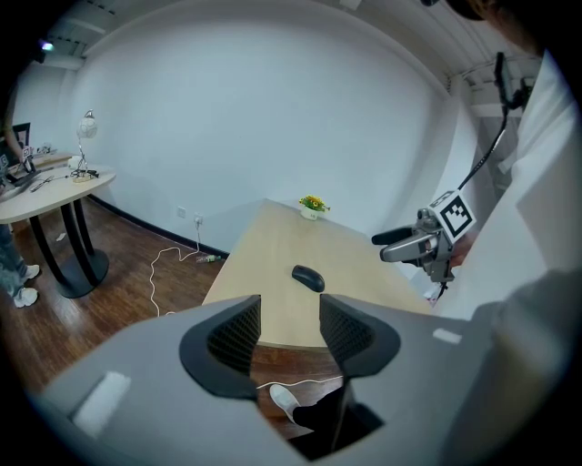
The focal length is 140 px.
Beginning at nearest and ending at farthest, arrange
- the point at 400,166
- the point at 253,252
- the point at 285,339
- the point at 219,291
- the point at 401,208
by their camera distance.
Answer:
the point at 285,339, the point at 219,291, the point at 253,252, the point at 400,166, the point at 401,208

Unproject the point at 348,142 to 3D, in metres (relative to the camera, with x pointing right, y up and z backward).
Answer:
(0.451, 0.705, -0.922)

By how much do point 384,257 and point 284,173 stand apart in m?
0.987

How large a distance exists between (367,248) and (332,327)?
0.999 meters

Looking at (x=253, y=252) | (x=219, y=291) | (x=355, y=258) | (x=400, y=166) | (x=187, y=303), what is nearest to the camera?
(x=219, y=291)

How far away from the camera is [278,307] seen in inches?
11.90

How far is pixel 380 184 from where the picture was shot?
3.508ft

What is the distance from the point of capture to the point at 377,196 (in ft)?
3.663

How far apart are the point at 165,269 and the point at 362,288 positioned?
148.0 cm

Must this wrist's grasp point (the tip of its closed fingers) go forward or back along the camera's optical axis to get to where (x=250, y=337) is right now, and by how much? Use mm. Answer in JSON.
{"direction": "back", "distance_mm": 29}

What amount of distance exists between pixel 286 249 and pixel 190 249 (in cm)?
129.1

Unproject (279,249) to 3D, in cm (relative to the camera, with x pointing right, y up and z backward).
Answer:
(-4.5, -6.9, -51.9)

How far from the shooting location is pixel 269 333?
237 mm

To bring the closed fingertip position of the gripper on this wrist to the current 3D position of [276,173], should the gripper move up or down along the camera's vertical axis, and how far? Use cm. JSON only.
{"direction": "up", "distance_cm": 51.5}

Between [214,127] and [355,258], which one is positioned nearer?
[355,258]

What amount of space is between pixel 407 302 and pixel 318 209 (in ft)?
2.559

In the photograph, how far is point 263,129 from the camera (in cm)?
87.6

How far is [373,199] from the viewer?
113.2 centimetres

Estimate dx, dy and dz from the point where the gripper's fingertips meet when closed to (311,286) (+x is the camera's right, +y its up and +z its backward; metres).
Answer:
(0.052, -0.109, -0.281)

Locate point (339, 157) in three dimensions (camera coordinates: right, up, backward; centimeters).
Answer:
(38.2, 59.3, -97.4)

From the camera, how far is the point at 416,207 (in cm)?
103.2

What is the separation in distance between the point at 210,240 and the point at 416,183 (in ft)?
7.096

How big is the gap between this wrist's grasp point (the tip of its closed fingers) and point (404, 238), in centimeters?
27.7

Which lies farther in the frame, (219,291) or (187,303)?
(187,303)

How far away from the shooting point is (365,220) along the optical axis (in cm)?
122.5

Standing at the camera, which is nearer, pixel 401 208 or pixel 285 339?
pixel 285 339

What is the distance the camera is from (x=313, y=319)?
0.302m
